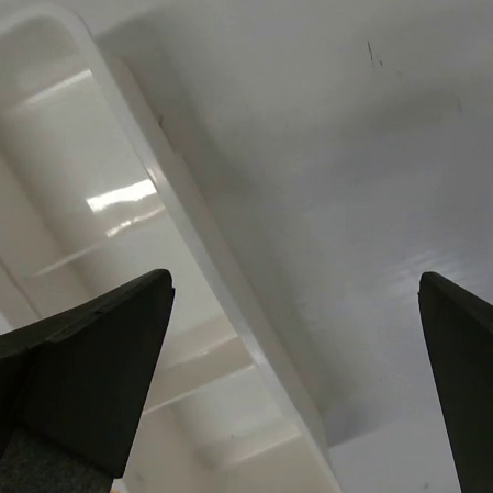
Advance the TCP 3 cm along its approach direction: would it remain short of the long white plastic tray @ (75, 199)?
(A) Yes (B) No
A

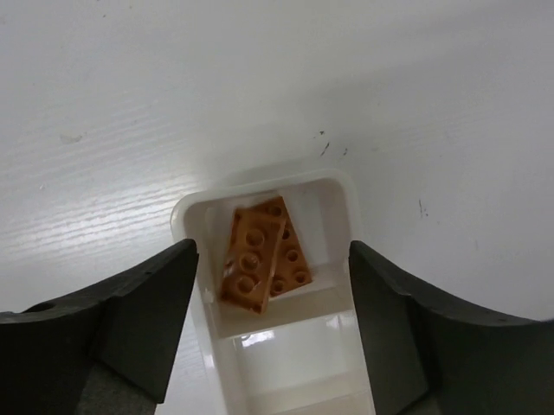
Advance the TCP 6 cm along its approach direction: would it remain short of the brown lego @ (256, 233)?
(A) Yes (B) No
B

